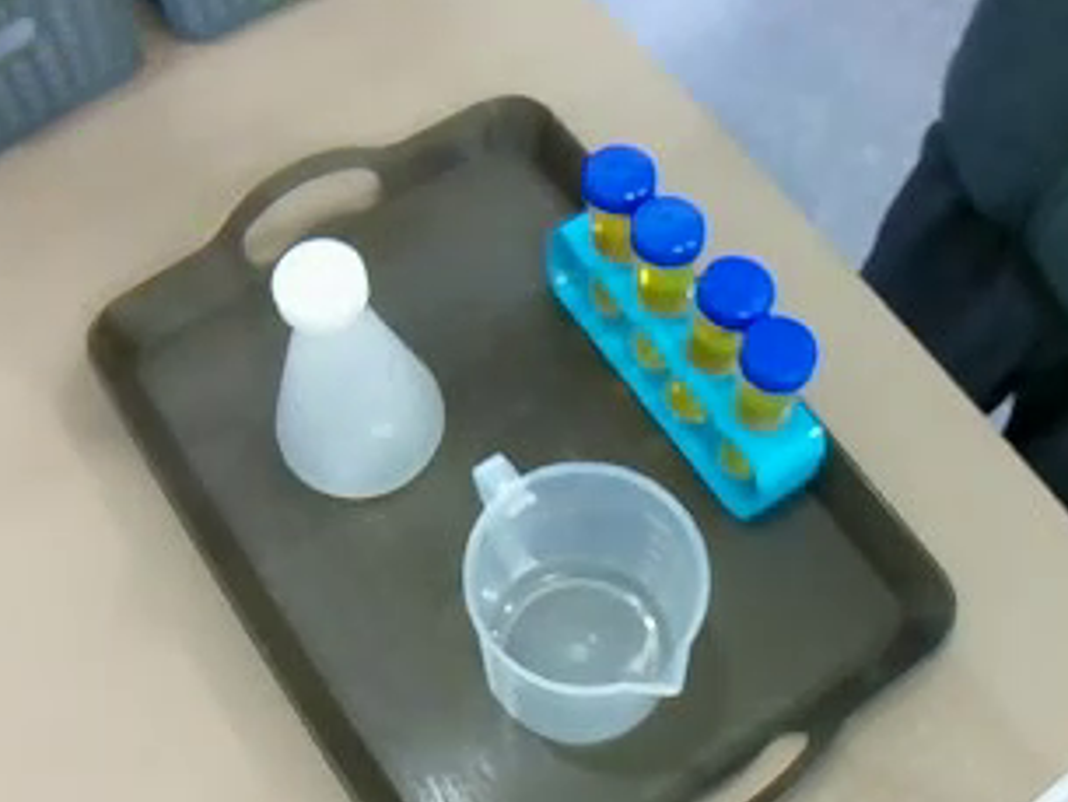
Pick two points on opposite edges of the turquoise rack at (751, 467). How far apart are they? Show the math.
True size ≈ 17.6 cm
Opposite edges: (574, 218), (793, 491)
Apparent size = √((793 − 574)² + (491 − 218)²) = 350 px
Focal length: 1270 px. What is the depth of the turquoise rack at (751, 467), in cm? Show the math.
Distance from the camera = focal length × true size ÷ apparent size = 1270 × 17.6 ÷ 350 = 63.9 cm
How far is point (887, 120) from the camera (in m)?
1.910
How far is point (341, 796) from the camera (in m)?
0.566
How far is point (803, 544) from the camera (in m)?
0.624
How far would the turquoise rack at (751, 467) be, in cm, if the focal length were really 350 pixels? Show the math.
Distance from the camera = focal length × true size ÷ apparent size = 350 × 17.6 ÷ 350 = 17.6 cm
